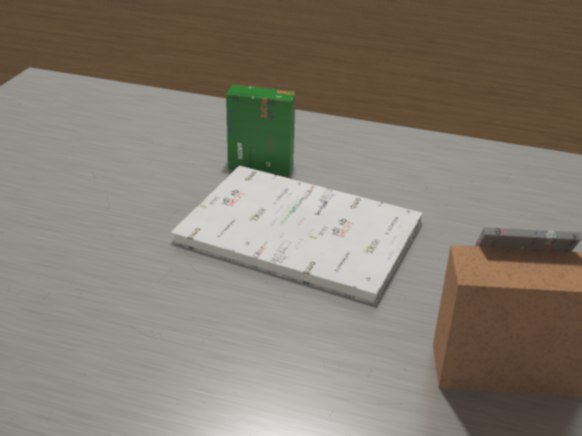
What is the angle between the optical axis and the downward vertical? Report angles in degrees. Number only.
56
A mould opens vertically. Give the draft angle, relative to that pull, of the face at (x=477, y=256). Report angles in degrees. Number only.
90
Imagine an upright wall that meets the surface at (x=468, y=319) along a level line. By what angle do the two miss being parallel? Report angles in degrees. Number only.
0
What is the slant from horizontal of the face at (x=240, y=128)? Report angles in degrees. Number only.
90
